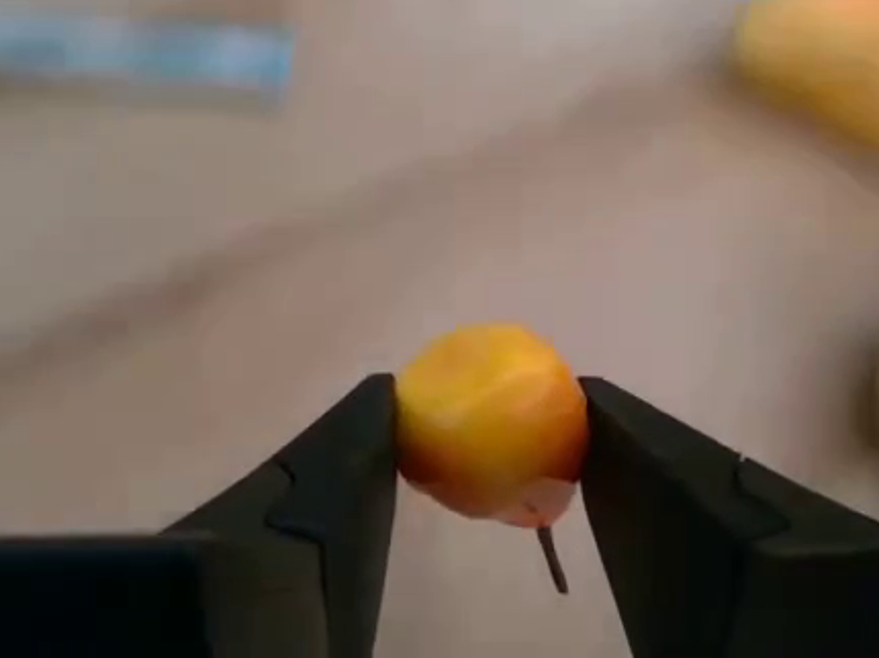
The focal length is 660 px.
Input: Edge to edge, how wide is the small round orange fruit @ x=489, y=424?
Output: 0.028 metres
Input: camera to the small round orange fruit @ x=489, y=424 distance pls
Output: 0.088 metres
